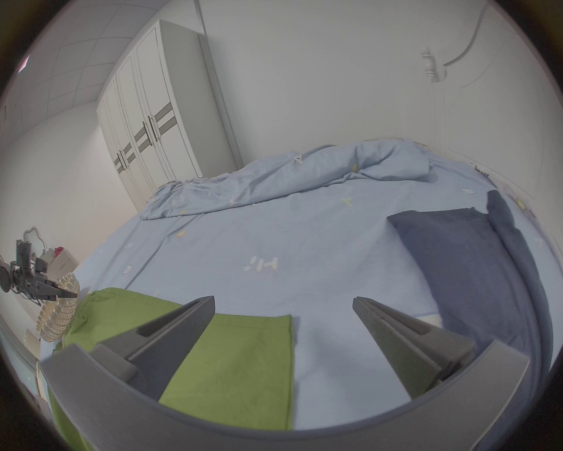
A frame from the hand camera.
I want the one farther from the camera, the spot at column 249, row 287 or the spot at column 238, row 229. Answer in a sentence.
The spot at column 238, row 229 lies farther out.

Tell me if the spot at column 155, row 327 is beyond 3 centimeters from the camera.
yes

Tell me which of the spot at column 348, row 209 and the spot at column 339, row 126 is more distant from the lens. Answer in a sentence.
The spot at column 339, row 126 is deeper.

Give the depth of the spot at column 350, row 159 relative to the camera. Roughly is fine. Tell me briefly.
Roughly 41 centimeters.

Depth estimate for the spot at column 365, row 224, please. Roughly is fine. Tell me briefly.
Close to 24 centimeters.

Distance between the spot at column 249, row 287 and the spot at column 350, row 159 please
Roughly is fine. Answer in a sentence.
That's roughly 43 centimeters.

